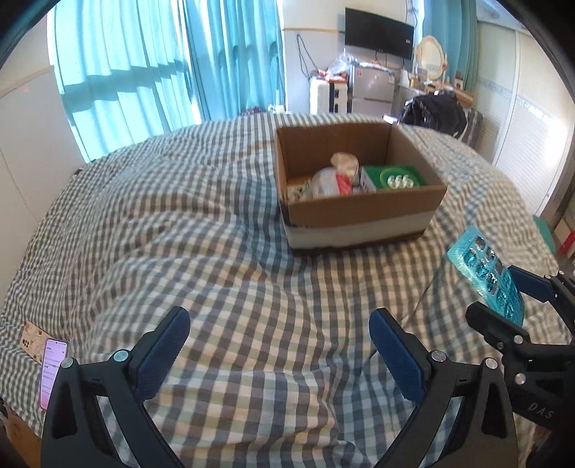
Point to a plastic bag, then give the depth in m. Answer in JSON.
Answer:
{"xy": [334, 176], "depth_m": 0.290}

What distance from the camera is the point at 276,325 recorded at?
0.215m

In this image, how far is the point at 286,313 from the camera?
0.232 m

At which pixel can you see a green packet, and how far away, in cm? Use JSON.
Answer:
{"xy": [395, 176], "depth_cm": 26.7}

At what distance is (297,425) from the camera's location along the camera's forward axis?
126 millimetres

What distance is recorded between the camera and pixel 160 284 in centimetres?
20.6

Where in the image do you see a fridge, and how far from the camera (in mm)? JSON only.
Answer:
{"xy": [372, 90], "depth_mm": 1410}

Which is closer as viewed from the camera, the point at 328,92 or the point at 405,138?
the point at 405,138

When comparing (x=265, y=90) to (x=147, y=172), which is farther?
(x=265, y=90)

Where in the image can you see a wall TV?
(377, 34)

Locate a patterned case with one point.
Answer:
(34, 334)

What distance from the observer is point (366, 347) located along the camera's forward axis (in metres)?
0.217

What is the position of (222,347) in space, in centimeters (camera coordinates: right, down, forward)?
(-4.9, 8.6, 17.2)

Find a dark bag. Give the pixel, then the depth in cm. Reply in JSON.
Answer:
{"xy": [442, 107], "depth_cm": 83.7}

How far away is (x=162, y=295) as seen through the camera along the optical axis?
0.641ft

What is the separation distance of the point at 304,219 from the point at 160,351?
20.0 cm

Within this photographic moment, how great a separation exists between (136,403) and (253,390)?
0.400 feet

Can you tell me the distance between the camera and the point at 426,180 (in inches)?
10.19

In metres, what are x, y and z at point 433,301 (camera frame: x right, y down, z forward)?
(0.197, 0.069, 0.228)

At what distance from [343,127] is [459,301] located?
0.321 meters

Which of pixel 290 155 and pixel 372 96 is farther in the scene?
pixel 372 96

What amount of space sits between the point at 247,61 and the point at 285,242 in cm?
222.0

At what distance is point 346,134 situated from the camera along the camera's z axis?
1.108 ft
